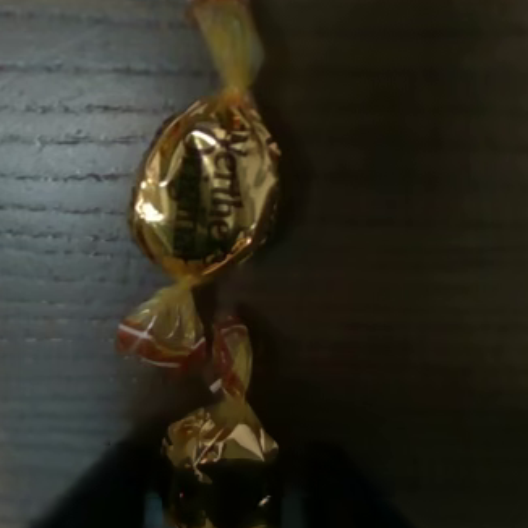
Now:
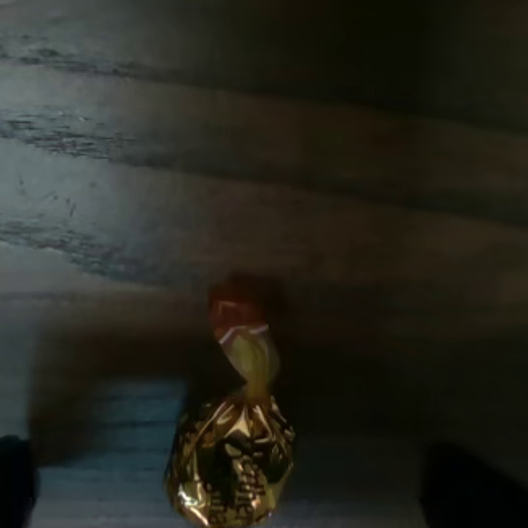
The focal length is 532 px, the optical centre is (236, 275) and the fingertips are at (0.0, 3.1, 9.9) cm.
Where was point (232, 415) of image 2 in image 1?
[206, 109]
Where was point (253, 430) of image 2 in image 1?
[230, 127]
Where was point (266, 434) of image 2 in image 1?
[244, 129]
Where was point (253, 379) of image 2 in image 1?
[230, 69]
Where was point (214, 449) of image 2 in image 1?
[182, 140]
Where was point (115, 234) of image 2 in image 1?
out of view
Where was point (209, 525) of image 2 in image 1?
[174, 252]
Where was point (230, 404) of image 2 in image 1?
[205, 103]
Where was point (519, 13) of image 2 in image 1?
out of view
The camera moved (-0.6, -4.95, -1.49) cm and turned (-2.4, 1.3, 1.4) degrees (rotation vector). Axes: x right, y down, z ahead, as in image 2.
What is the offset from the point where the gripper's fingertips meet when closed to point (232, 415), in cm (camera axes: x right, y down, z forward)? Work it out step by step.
Same point in image 1: (206, 109)
Lens distortion: small
Corrected for the turn = (206, 109) rotated by (2.4, -1.3, -1.4) degrees = (189, 85)
Disparity in y = 85 - 415 = -330 px
Pixels from centre = 85 - 275 = -190 px
Depth = (focal length * move down - pixels from centre * move ahead) / disparity = (532 * (-4.95) - (-190) * (-1.49)) / (-330) = (-2633.4 - 283.1) / (-330) = -2916.5 / (-330) = 8.8 cm
Right of the camera = (x - centre x) * depth / focal length = (232 - 236) * 8.8 / 532 = -0.1 cm
Down from the camera = (y - centre y) * depth / focal length = (415 - 275) * 8.8 / 532 = 2.3 cm
Offset = (right, down, depth) - fingertips = (-0.1, 2.3, 8.8) - (0.0, 3.1, 9.9) = (-0.1, -0.8, -1.1) cm
Would closing now pinch that exact spot? maybe
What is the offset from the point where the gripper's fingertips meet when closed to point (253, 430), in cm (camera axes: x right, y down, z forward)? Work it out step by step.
Same point in image 1: (230, 127)
Lens distortion: small
Corrected for the turn = (230, 127) rotated by (2.4, -1.3, -1.4) degrees = (214, 103)
Disparity in y = 103 - 430 = -327 px
Pixels from centre = 103 - 275 = -172 px
Depth = (focal length * move down - pixels from centre * move ahead) / disparity = (532 * (-4.95) - (-172) * (-1.49)) / (-327) = (-2633.4 - 256.28) / (-327) = -2889.68 / (-327) = 8.8 cm
Right of the camera = (x - centre x) * depth / focal length = (253 - 236) * 8.8 / 532 = 0.3 cm
Down from the camera = (y - centre y) * depth / focal length = (430 - 275) * 8.8 / 532 = 2.6 cm
Offset = (right, down, depth) - fingertips = (0.3, 2.6, 8.8) - (0.0, 3.1, 9.9) = (0.3, -0.5, -1.1) cm
Would closing now pinch that exact spot? yes
